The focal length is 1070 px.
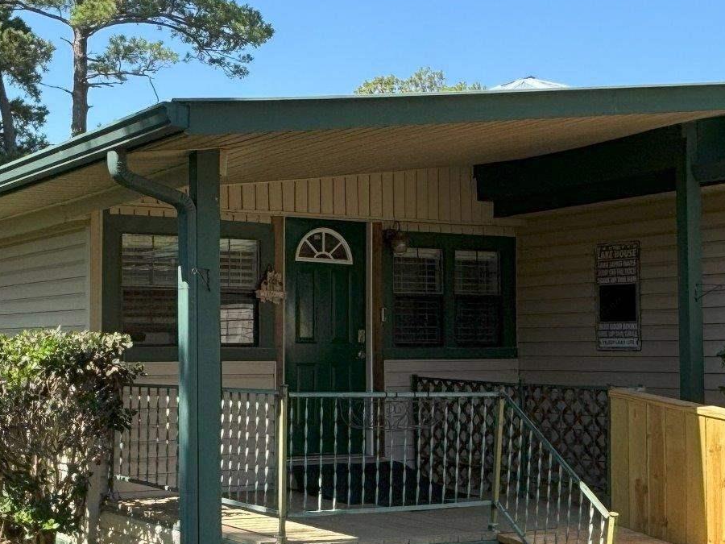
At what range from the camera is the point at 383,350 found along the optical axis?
909 centimetres

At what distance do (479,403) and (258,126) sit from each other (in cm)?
392

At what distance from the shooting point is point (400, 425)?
29.3 feet

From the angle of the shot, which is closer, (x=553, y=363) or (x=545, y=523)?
(x=545, y=523)

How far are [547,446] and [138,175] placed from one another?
8.86 ft

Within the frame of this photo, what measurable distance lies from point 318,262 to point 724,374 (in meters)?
3.09

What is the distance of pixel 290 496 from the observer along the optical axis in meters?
7.63

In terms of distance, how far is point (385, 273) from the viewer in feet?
30.0

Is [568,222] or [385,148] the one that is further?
[568,222]

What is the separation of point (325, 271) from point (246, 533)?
3007mm

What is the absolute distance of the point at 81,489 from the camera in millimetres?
6753

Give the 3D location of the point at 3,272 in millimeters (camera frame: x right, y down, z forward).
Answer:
(-3242, 4, 9347)

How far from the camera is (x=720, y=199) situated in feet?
27.0

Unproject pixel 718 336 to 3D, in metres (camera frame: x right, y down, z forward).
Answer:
(2.51, 0.47, 8.23)

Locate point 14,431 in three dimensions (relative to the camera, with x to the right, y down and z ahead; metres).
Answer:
(-2.20, 1.01, 6.53)

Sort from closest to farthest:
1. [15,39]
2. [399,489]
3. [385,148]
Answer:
[385,148]
[399,489]
[15,39]

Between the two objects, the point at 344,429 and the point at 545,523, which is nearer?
the point at 545,523

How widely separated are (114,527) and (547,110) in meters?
3.83

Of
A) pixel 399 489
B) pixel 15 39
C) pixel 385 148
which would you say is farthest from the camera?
pixel 15 39

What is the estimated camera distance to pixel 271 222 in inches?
336

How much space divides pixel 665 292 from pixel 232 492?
3986mm

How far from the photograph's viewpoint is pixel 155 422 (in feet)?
24.2

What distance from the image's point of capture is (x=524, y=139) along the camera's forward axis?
24.9 feet
